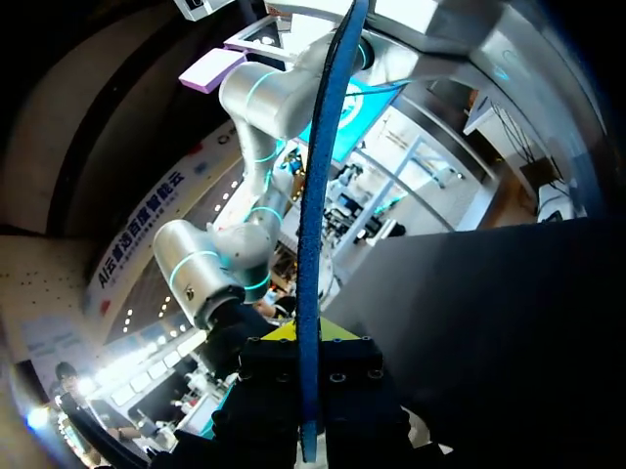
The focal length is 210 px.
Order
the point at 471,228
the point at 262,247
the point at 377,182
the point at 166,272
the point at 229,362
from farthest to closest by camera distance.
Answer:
the point at 377,182 → the point at 471,228 → the point at 262,247 → the point at 166,272 → the point at 229,362

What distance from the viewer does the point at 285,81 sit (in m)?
0.27

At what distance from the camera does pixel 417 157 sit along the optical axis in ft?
8.54

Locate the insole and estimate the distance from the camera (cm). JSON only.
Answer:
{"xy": [312, 293], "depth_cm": 6.7}

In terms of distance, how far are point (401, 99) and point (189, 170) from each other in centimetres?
575.9

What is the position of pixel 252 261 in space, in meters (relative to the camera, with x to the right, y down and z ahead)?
(-0.103, 0.039, 0.353)

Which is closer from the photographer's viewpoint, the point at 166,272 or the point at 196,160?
the point at 166,272

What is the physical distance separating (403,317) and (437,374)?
0.591 feet

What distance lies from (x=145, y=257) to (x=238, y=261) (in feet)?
21.60

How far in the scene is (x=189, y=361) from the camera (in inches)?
167.60

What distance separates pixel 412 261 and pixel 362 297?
232 millimetres

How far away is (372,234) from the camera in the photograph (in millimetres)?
3300

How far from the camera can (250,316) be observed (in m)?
0.24

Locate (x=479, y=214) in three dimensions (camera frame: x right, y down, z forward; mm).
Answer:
(1353, -200, 1251)

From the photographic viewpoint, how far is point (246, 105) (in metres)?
0.29

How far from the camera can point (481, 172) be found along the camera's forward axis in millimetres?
1375

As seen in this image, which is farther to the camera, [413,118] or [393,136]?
[393,136]

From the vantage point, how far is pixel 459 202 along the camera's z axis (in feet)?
5.83
